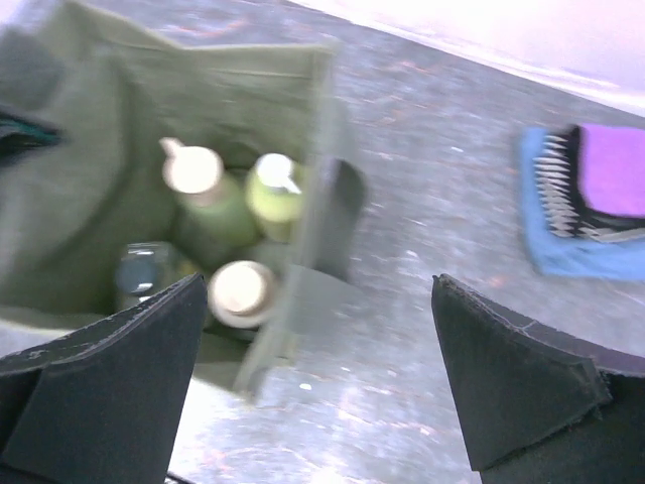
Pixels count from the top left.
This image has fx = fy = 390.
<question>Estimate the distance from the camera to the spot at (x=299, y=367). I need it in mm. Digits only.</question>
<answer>502</answer>
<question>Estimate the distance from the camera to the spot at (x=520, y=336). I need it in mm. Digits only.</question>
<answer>89</answer>
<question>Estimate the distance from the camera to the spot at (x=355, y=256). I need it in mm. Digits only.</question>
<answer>539</answer>
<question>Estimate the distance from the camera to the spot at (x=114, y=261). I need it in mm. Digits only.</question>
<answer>410</answer>
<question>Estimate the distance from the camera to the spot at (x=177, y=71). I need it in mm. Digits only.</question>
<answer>334</answer>
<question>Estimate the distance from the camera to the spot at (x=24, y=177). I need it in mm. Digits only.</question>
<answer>297</answer>
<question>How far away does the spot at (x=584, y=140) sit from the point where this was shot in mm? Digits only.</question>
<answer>527</answer>
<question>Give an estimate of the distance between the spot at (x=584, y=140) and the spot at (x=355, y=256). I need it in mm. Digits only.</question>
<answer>347</answer>
